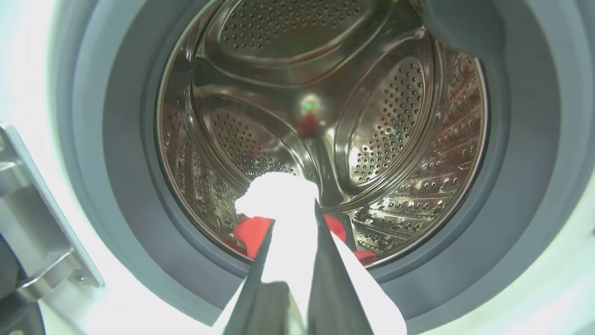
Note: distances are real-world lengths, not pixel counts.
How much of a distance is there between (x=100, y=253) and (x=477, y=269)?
348 millimetres

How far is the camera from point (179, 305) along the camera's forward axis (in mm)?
220

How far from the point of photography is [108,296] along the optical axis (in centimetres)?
22.5

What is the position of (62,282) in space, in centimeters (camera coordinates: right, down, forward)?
(-23.2, 10.3, 20.8)

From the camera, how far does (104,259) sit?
0.20 metres

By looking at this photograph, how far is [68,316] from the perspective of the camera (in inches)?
8.27

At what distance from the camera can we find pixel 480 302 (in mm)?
194

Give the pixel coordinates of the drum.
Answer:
(372, 117)

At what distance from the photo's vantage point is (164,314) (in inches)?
9.01

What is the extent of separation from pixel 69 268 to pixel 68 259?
13mm

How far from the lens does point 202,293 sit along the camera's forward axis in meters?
0.23

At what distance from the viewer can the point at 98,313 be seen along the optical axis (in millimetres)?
225

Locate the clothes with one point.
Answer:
(277, 191)

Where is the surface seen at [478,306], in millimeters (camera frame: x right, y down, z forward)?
(161, 114, 195)

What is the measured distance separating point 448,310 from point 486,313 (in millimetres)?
31
